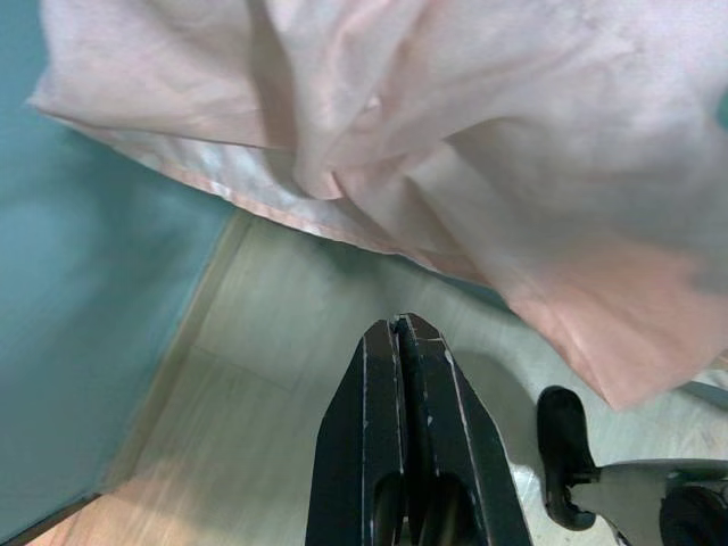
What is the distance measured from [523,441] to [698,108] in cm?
57.2

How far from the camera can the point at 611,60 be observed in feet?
0.555

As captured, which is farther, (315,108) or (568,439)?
(568,439)

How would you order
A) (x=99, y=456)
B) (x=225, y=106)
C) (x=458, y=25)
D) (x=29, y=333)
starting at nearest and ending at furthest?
(x=458, y=25) → (x=225, y=106) → (x=29, y=333) → (x=99, y=456)

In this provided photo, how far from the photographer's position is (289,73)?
0.665ft

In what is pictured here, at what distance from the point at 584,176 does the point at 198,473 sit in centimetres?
67.1

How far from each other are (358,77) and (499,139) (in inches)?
2.65

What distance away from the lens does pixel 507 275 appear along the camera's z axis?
0.862 ft

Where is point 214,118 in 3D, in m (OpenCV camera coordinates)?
(-0.073, -0.073, 0.221)

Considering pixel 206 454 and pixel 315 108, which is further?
pixel 206 454

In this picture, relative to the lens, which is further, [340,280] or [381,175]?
[340,280]

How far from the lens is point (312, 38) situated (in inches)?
7.06

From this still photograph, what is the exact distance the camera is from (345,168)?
0.810 feet

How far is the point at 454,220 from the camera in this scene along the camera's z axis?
0.254 m

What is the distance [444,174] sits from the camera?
23.5 cm

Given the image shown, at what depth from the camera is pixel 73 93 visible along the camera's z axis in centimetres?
19.4

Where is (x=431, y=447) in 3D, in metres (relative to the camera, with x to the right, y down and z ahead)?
(0.009, 0.026, 0.067)

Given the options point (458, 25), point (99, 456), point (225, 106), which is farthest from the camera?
point (99, 456)

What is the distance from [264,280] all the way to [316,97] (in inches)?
22.02

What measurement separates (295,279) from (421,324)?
2.110 feet

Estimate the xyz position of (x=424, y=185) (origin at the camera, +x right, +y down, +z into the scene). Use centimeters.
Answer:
(3.0, -4.6, 24.6)

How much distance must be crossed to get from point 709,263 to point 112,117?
10.71 inches

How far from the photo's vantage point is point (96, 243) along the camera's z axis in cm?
38.2
